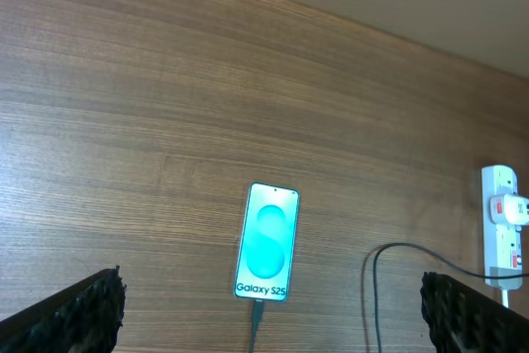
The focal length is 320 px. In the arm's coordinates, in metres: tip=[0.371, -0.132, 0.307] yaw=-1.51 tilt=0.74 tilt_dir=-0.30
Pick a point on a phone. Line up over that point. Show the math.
Phone: pixel (268, 235)
Going straight down, the gripper lands at: (195, 258)
Gap right in the image ≈ 0.092 m
Gap up in the image ≈ 0.030 m
Image right, in the arm's axes = (cos(yaw), sin(yaw)) = (cos(-1.51), sin(-1.51)) = (0.061, -0.998)
Image up, in the arm's axes = (-sin(yaw), cos(yaw)) = (0.998, 0.061)
Move = gap right × image right + gap up × image up = 0.092 × (0.061, -0.998) + 0.030 × (0.998, 0.061) = (0.036, -0.090) m
New position = tip + move = (0.371, -0.132) + (0.036, -0.090) = (0.407, -0.222) m
Length of the move = √(0.036² + (-0.090)²) = 0.097 m
Lined up before moving (within 0.02 m)? 0.097 ≥ 0.02, so no
